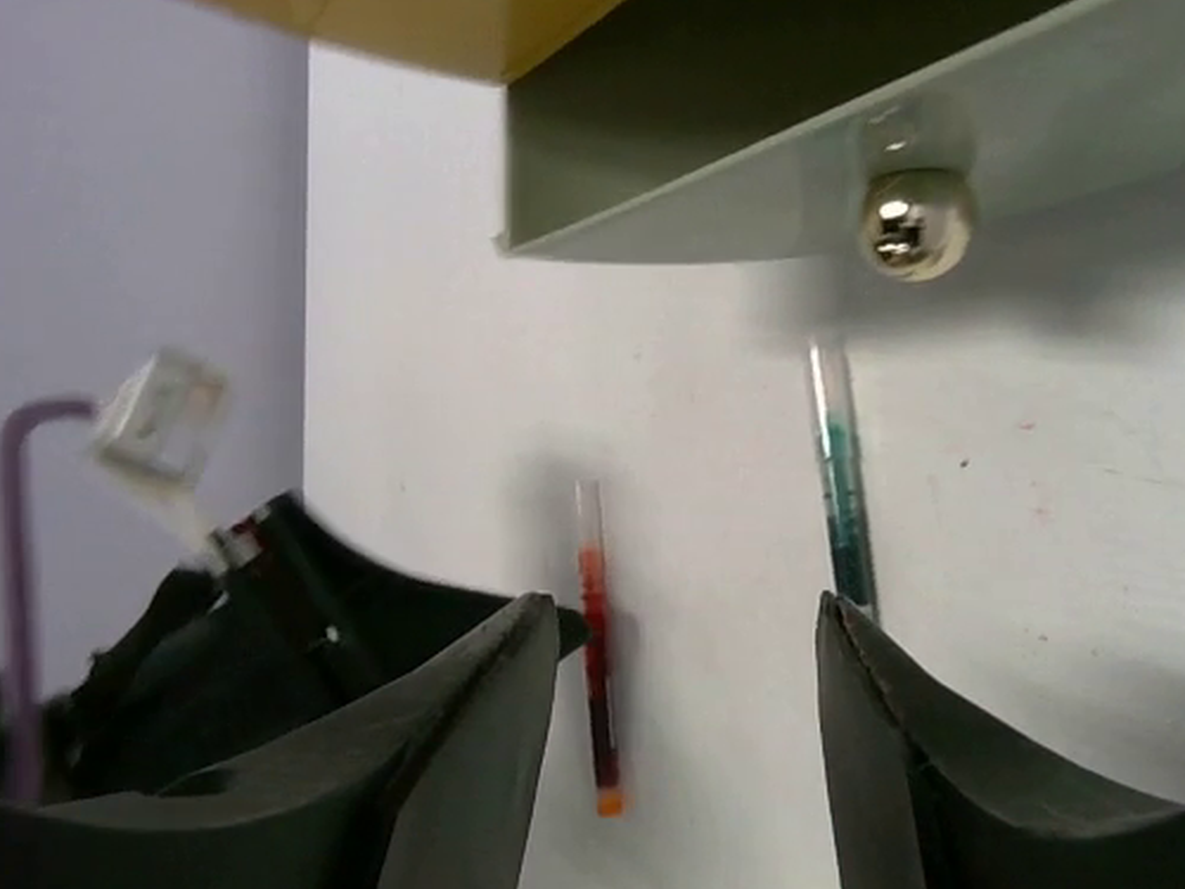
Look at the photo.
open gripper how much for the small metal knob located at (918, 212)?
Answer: I'd estimate 2.1 centimeters.
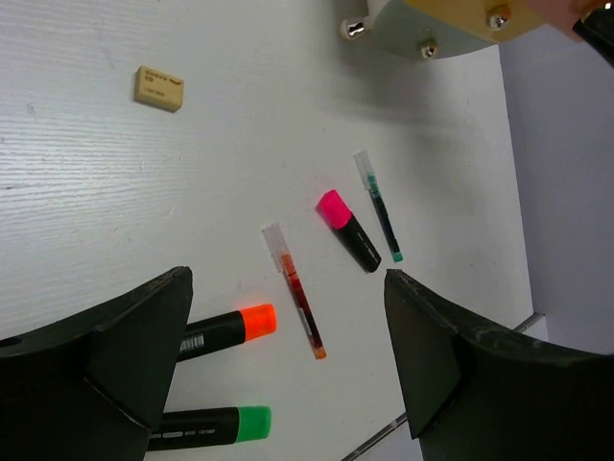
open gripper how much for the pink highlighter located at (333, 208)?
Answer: I'd estimate 2.5 centimeters.
